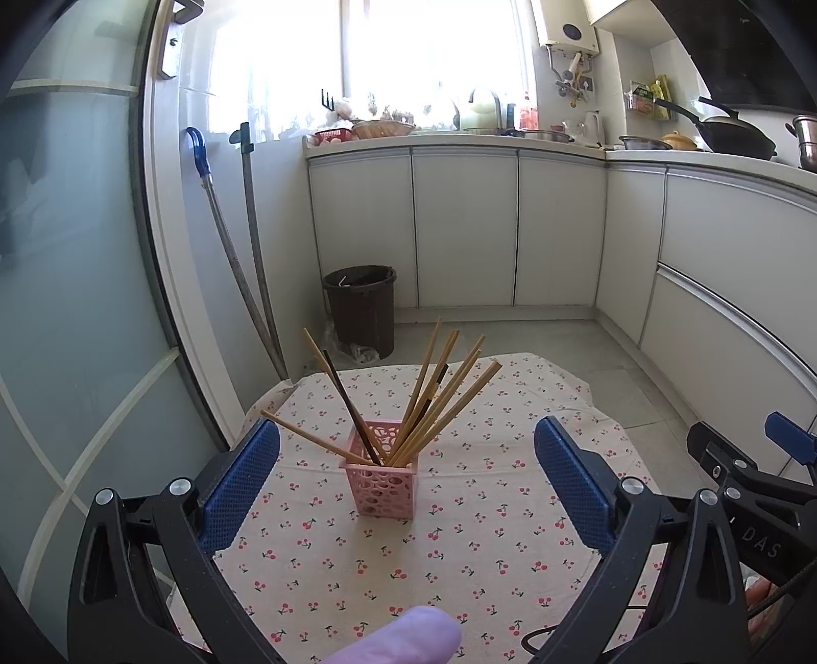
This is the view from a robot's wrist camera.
1. Would the white cabinets at (459, 231) fit inside a box that only just holds the dark bin at (362, 306)?
No
2. Is the statement that the white cabinets at (459, 231) outsizes the dark bin at (362, 306) in real life untrue?
No
